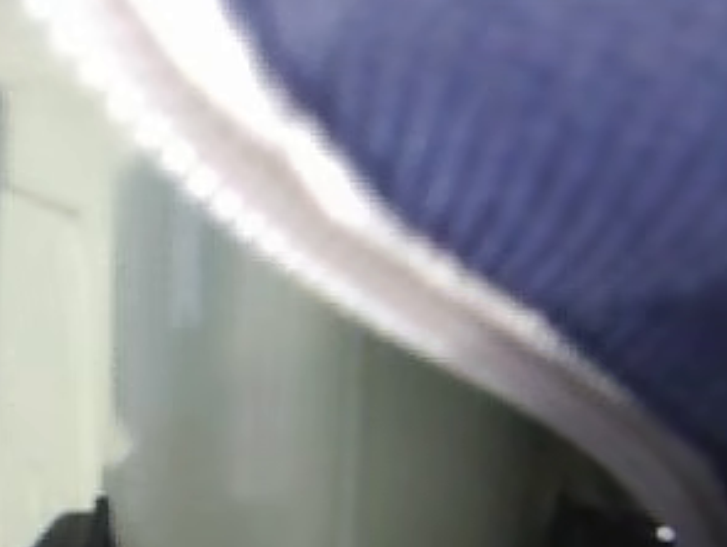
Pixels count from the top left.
Depth-wise, of the spot at <338, 506> and the spot at <612, 528>, the nearer is the spot at <338, 506>.
The distance from the camera to the spot at <284, 434> is 8.6 cm.
In camera coordinates, the spot at <326, 400> has a depth of 8.5 cm.
The picture puts the spot at <385, 432> at a depth of 8.5 cm.
From the lens, the spot at <252, 370> is about 8.6 cm away.
A straight line from the spot at <284, 434> to the spot at <338, 506> would be 0.6 cm long.
